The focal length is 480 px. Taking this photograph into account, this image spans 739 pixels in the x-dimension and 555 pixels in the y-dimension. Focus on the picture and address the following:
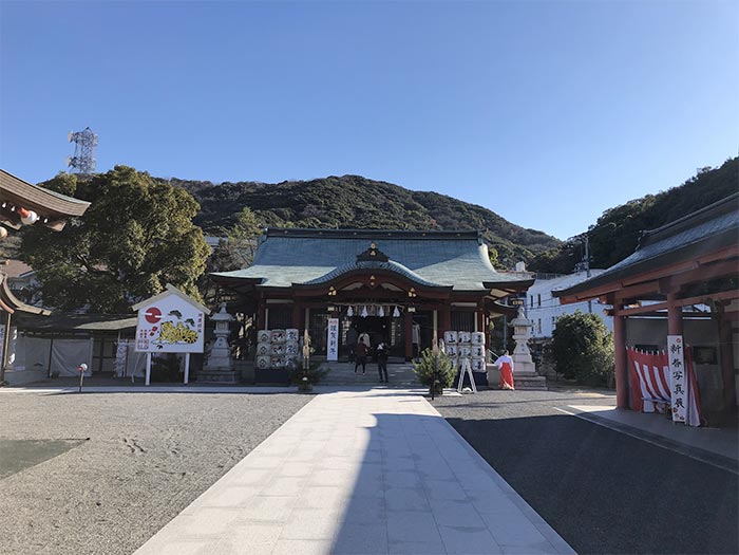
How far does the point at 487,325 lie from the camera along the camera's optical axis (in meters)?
22.6

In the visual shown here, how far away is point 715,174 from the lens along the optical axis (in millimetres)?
43688

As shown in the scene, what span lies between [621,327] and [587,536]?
29.1 feet

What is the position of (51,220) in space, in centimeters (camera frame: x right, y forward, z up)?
(-406, 617, 73)

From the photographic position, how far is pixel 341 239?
25406 mm

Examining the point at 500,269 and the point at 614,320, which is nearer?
the point at 614,320

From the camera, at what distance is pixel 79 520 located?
410 centimetres

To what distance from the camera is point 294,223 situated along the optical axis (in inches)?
2692

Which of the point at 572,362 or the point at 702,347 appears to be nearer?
the point at 702,347

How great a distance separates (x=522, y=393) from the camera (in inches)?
612

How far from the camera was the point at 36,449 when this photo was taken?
22.2 feet

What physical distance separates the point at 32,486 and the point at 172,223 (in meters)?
20.1

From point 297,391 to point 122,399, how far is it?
4763 millimetres

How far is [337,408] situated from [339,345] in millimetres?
11262

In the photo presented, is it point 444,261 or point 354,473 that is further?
point 444,261

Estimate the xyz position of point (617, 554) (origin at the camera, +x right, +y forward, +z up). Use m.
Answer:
(1.80, 3.53, -2.02)

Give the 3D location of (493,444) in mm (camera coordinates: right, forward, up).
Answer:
(1851, 7219, -2489)

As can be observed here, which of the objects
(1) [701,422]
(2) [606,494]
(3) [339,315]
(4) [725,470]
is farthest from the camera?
(3) [339,315]

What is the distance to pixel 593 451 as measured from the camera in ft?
22.3

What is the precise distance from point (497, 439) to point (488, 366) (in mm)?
11069

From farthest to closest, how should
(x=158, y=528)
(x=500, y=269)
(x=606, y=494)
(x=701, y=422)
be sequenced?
(x=500, y=269) → (x=701, y=422) → (x=606, y=494) → (x=158, y=528)

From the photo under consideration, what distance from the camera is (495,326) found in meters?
46.4

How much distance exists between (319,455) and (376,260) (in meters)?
12.2
